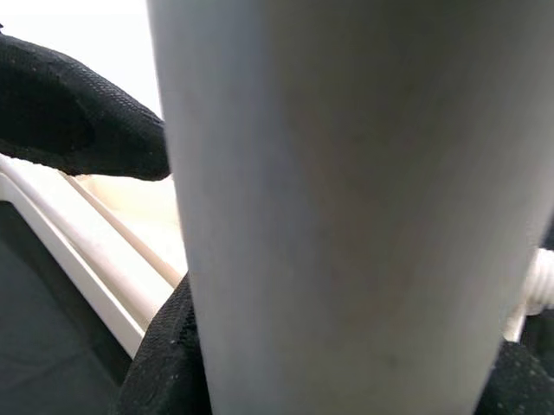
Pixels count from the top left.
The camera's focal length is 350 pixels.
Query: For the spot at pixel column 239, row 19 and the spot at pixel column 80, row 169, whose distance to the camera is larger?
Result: the spot at pixel column 80, row 169
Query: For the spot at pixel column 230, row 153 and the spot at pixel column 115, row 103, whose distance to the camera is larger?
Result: the spot at pixel column 115, row 103
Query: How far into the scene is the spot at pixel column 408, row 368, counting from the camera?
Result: roughly 57 mm
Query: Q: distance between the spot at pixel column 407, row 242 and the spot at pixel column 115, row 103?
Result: roughly 71 mm
